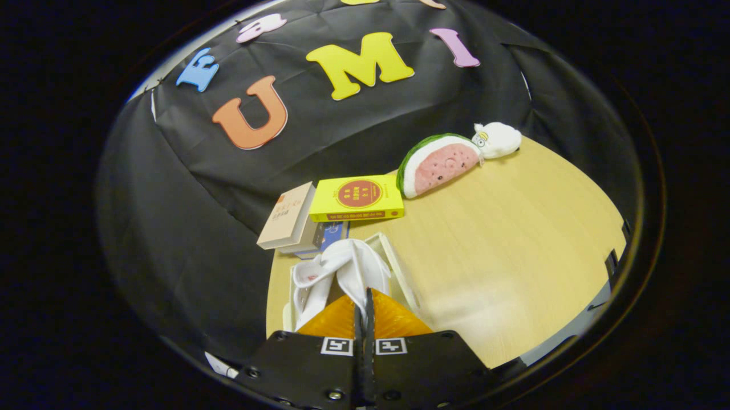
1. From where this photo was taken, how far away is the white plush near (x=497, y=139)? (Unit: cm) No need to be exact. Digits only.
46
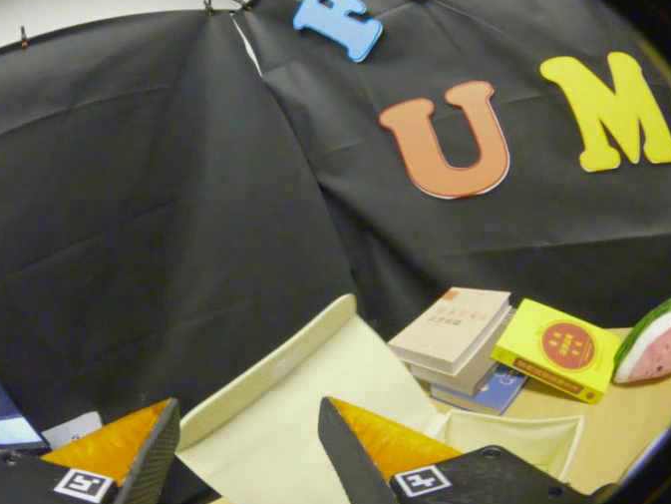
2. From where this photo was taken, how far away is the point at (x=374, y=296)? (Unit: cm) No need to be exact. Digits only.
107
